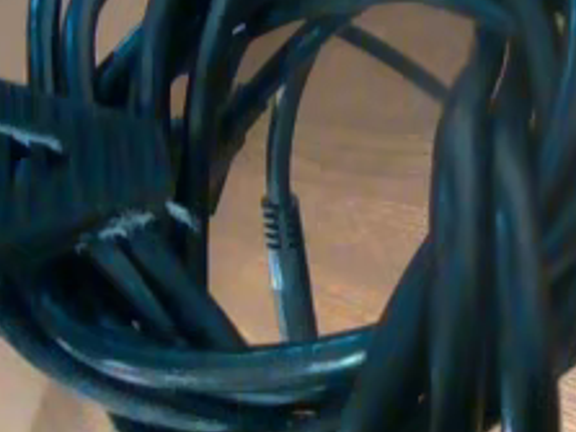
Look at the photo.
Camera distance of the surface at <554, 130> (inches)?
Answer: 4.4 inches
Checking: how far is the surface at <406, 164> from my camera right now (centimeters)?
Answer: 42.1 centimeters
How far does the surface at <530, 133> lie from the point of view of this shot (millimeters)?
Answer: 111 millimeters
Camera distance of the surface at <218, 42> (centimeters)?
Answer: 16.2 centimeters
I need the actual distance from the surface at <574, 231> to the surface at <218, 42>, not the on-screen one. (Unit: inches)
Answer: 3.1 inches
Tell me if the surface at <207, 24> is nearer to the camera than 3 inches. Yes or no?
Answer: no
